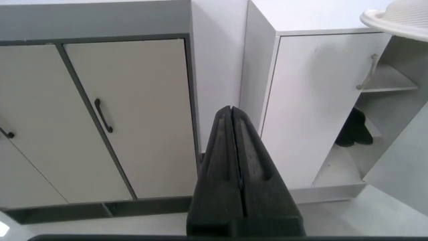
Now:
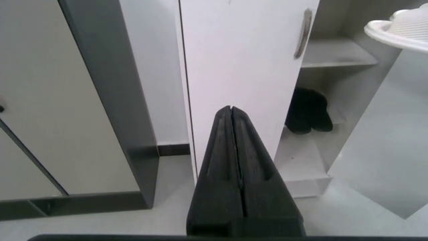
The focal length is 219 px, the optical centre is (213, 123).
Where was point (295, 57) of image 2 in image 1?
[358, 88]
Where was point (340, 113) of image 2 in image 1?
[377, 128]
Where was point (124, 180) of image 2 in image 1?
[187, 186]
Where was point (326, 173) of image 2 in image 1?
[361, 179]
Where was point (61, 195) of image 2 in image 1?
[131, 198]
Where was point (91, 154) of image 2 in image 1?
[169, 165]
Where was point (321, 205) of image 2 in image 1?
[354, 207]
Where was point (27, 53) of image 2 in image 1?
[147, 88]
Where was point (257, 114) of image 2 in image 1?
[315, 132]
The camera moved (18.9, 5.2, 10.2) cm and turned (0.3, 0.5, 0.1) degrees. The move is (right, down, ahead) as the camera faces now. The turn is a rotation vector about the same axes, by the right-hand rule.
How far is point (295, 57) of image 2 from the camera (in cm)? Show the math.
Same point in image 1: (358, 88)
Lens distortion: small
Without the rotation = (358, 88) rotated by (-0.3, -0.5, -0.1) degrees = (355, 89)
Parallax in x = 355 − 295 = 60 px
Pixels from centre = 355 − 213 = 142 px
Depth = (focal length × move right − pixels from centre × move ahead) / parallax = (219 × 18.9 − 142 × 10.2) / 60 = (4139.1 − 1448.4) / 60 = 2690.7 / 60 = 44.8 cm
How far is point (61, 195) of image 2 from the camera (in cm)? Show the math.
Same point in image 1: (131, 198)
Lens distortion: small
Without the rotation = (131, 198) rotated by (-0.3, -0.5, -0.1) degrees = (129, 200)
Parallax in x = 129 − 61 = 68 px
Pixels from centre = 129 − 213 = -84 px
Depth = (focal length × move right − pixels from centre × move ahead) / parallax = (219 × 18.9 − (-84) × 10.2) / 68 = (4139.1 − (-856.8)) / 68 = 4995.9 / 68 = 73.5 cm
